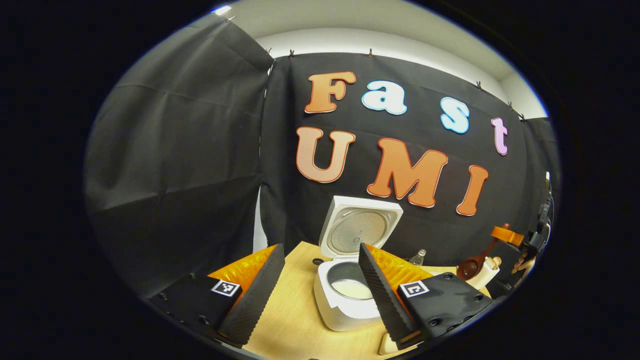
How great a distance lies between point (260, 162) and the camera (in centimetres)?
94.1

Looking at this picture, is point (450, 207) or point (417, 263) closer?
point (417, 263)

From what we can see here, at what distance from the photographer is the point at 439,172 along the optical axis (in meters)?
0.624

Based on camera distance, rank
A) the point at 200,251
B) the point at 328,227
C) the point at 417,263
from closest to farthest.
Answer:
the point at 328,227, the point at 417,263, the point at 200,251

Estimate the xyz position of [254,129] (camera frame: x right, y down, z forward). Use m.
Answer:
(-0.384, -0.350, 0.840)

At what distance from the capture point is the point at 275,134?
90.0 cm

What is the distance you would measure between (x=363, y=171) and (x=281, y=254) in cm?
67.5

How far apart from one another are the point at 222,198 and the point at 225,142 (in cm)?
30.2

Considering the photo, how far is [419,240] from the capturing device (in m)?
0.677

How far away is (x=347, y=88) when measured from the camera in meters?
0.734

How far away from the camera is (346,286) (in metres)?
0.428

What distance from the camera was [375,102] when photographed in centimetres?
69.7

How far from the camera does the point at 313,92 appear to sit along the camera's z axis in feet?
2.613

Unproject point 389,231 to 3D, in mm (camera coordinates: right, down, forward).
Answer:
(229, 185, 466)

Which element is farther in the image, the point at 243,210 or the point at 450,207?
the point at 243,210

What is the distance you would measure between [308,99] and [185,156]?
2.378 feet

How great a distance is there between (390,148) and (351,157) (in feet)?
0.651

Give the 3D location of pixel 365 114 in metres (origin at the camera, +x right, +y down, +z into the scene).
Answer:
(0.233, -0.391, 0.721)

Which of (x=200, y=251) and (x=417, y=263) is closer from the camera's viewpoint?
(x=417, y=263)

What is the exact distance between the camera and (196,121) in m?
0.457

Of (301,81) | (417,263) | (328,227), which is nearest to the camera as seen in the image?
(328,227)

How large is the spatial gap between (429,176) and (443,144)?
207 mm

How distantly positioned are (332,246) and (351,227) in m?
0.091
